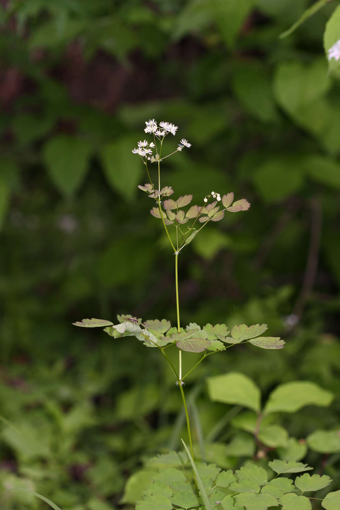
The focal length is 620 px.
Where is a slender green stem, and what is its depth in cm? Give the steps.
Position in the image: (178, 306)
Endpoints: (176, 252), (180, 380)
Size in pixels = sqrt((180 - 176)^2 + (380 - 252)^2) = 128 px
True size: about 10.7 cm
Distance = focal length * true size / size in pixels = 620 * 10.7 / 128 = 51.8 cm
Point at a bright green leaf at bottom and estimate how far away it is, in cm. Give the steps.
Position in the image: (278, 487)
Endpoints: (261, 490), (292, 484)
Size in pixels = sqrt((292 - 261)^2 + (490 - 484)^2) = 32 px
True size: about 2.7 cm
Distance = focal length * true size / size in pixels = 620 * 2.7 / 32 = 52.3 cm
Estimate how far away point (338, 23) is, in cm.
56.0
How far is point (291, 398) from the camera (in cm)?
76.0
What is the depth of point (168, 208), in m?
0.547
